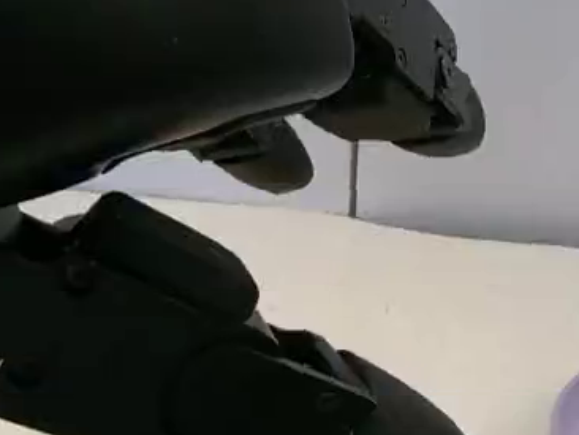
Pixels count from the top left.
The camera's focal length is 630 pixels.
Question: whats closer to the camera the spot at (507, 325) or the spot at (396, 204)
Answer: the spot at (507, 325)

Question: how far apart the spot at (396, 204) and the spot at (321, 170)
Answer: 7.9 centimeters

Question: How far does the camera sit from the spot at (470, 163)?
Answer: 55.8 centimeters

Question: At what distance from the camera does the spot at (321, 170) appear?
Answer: 60.0 centimeters

